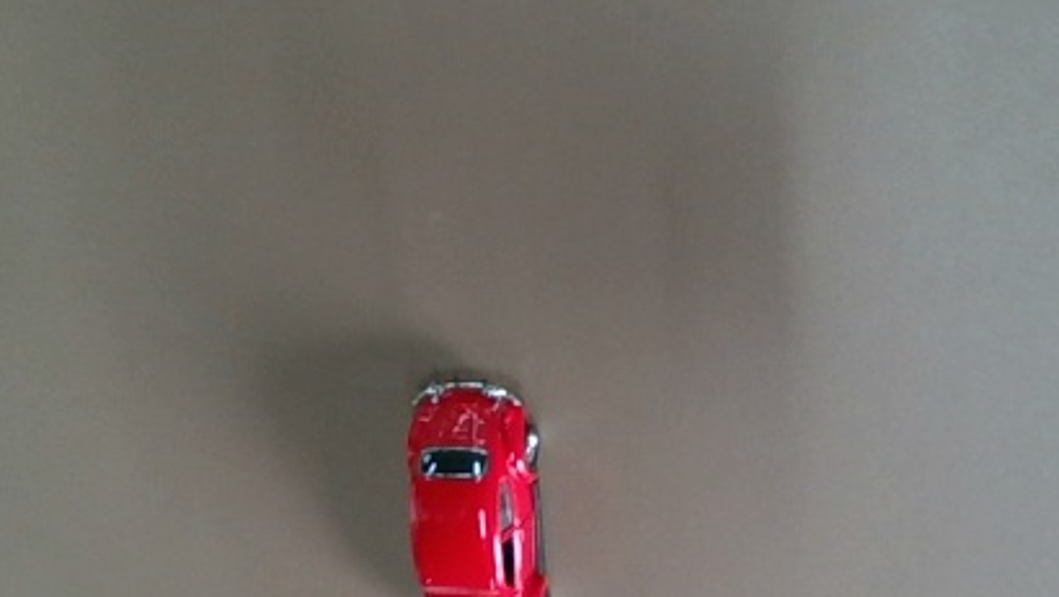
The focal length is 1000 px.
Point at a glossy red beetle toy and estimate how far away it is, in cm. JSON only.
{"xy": [473, 438], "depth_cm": 35.1}
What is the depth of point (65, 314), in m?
0.408
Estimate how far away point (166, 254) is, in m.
0.387
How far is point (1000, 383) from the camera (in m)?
0.319
